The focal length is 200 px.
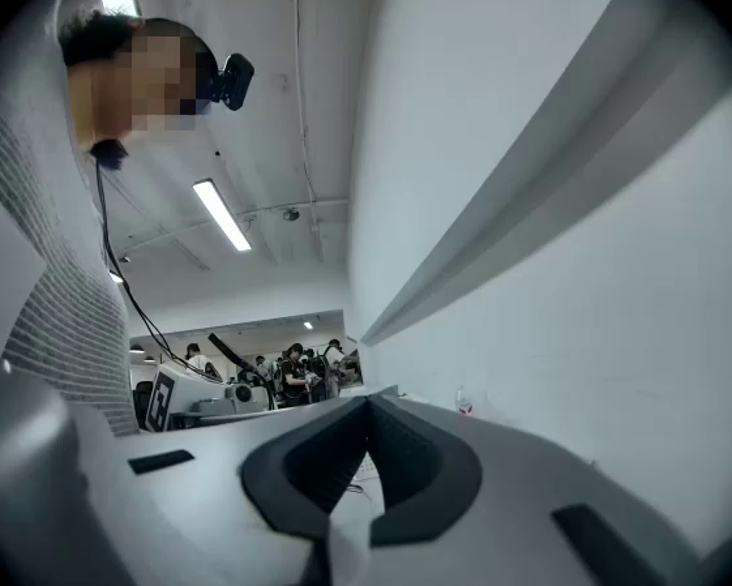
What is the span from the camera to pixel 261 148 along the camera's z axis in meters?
1.625

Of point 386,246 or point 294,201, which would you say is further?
point 294,201

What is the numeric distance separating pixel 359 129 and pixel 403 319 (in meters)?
1.621

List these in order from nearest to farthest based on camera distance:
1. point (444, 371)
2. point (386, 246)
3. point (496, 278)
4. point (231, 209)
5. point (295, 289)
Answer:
point (496, 278) < point (444, 371) < point (386, 246) < point (231, 209) < point (295, 289)

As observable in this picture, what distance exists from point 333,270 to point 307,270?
0.516 meters

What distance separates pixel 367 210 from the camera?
4.945ft

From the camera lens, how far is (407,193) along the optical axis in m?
0.780

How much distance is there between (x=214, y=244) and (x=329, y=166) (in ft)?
8.265

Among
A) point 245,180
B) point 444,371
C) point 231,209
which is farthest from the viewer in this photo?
point 231,209

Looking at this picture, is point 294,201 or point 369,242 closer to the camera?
point 369,242

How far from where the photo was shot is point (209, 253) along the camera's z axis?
10.105 ft

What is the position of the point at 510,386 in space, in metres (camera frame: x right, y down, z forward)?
(0.477, 0.306, 0.515)

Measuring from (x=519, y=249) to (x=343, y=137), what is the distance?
75.57 inches

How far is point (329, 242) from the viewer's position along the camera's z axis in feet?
10.454

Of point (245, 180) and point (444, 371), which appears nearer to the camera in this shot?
point (444, 371)

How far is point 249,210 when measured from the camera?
224.3cm

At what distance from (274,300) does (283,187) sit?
2123 millimetres

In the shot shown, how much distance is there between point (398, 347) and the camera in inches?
67.03

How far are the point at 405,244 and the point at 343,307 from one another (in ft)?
9.420

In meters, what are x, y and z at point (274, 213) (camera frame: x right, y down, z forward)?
(-1.277, -1.123, 2.520)

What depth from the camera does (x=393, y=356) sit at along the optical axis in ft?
6.255

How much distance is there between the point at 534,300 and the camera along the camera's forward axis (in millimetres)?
426

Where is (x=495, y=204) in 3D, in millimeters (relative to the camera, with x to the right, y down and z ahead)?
(347, -244, 450)
